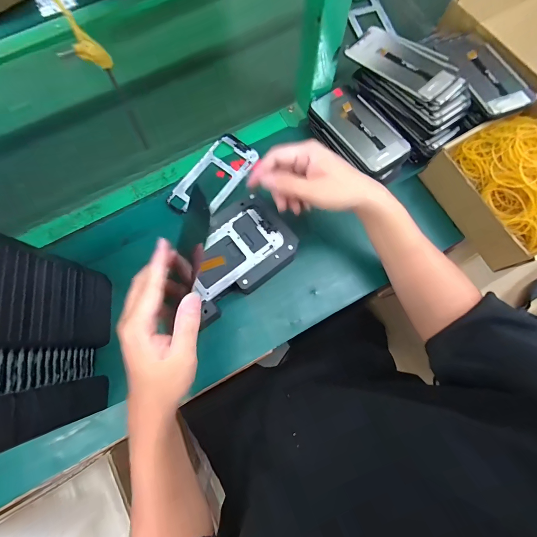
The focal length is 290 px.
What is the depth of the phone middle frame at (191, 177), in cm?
46.9
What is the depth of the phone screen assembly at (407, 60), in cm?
42.3
